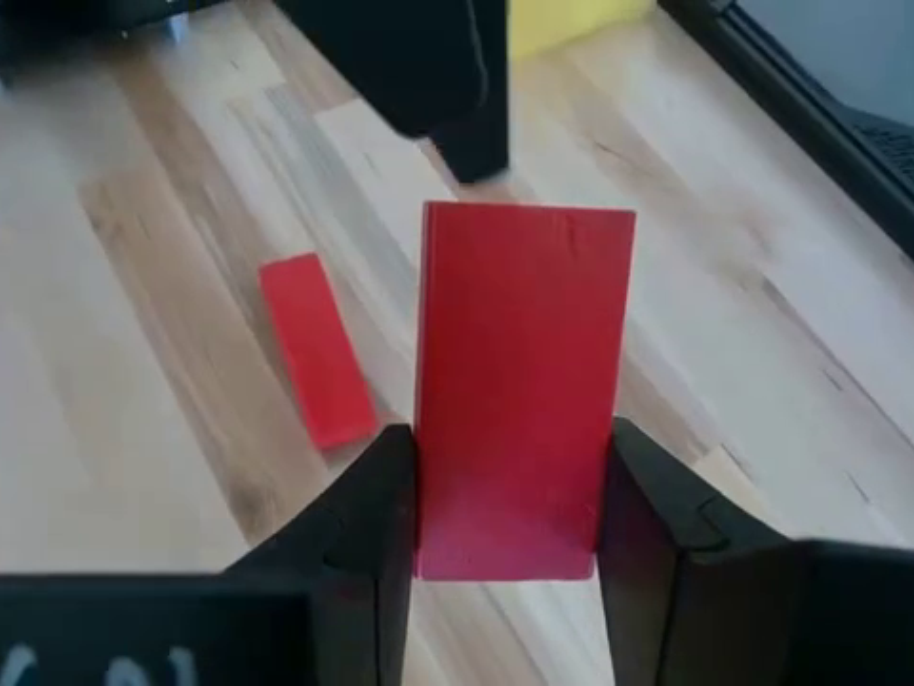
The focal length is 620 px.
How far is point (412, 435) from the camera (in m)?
0.098
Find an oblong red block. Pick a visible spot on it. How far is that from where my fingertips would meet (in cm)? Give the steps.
Where the fingertips would meet: at (476, 451), depth ≈ 10.9 cm
Oblong red block: at (524, 363), depth ≈ 9.1 cm
Ahead = object depth - fingertip depth = 9.1 - 10.9 = -1.8 cm
Right of the fingertips ≈ 0.5 cm
Down from the fingertips ≈ -1.6 cm
Distance = sqrt(ahead^2 + right^2 + down^2) = sqrt((-1.8)^2 + 0.5^2 + (-1.6)^2) = 2.5 cm
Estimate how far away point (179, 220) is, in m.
0.317
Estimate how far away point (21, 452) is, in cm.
26.0
